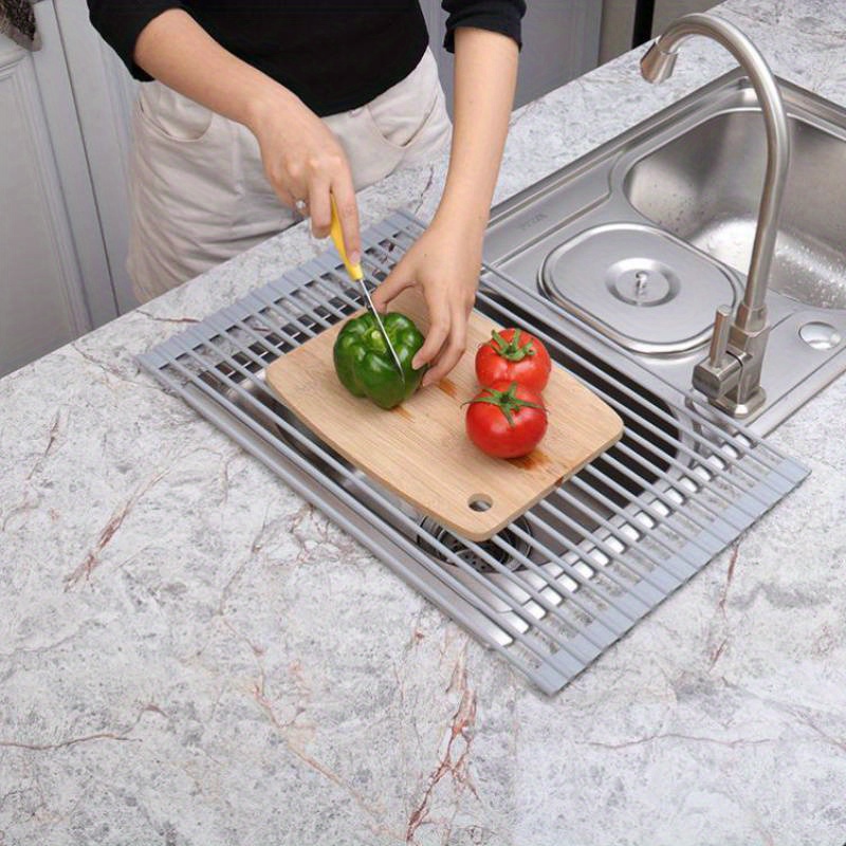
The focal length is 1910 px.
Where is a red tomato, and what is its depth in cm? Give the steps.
Position in the image: (507, 420)
Edge pixels: (466, 423), (546, 416)
Size in the image = sqrt((546 - 466)^2 + (423 - 416)^2) = 80 px
True size ≈ 6.6 cm
Distance = focal length * true size / size in the image = 1910 * 6.6 / 80 = 157.6 cm
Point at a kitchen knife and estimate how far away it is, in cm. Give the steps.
Position in the image: (362, 283)
Edge pixels: (332, 197), (404, 381)
Size in the image = sqrt((404 - 332)^2 + (381 - 197)^2) = 198 px
True size ≈ 17.0 cm
Distance = focal length * true size / size in the image = 1910 * 17.0 / 198 = 164.0 cm
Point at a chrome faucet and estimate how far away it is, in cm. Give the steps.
Position in the image: (749, 318)
Edge pixels: (723, 20), (749, 414)
Size in the image = sqrt((749 - 723)^2 + (414 - 20)^2) = 395 px
True size ≈ 33.5 cm
Distance = focal length * true size / size in the image = 1910 * 33.5 / 395 = 162.0 cm
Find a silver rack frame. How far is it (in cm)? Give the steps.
Position in the image: (541, 550)
Edge pixels: (171, 338), (705, 561)
Size in the image = sqrt((705 - 171)^2 + (561 - 338)^2) = 579 px
True size ≈ 49.9 cm
Distance = focal length * true size / size in the image = 1910 * 49.9 / 579 = 164.6 cm
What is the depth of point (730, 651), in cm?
152.4
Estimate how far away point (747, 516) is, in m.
1.604
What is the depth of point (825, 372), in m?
1.739
